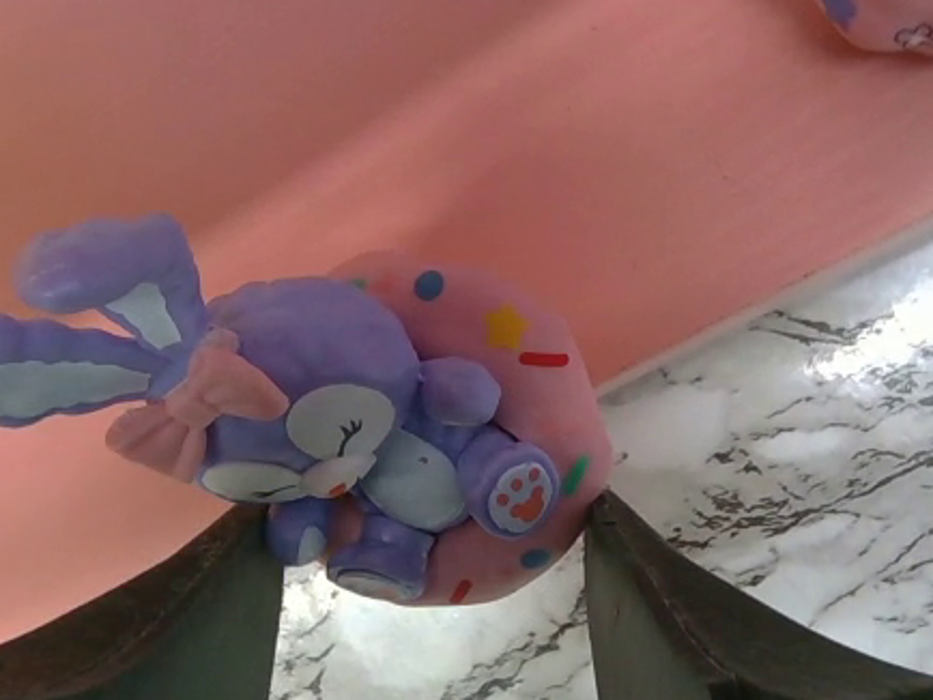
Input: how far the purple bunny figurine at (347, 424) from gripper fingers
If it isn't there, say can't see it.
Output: Approximately 4.1 centimetres.
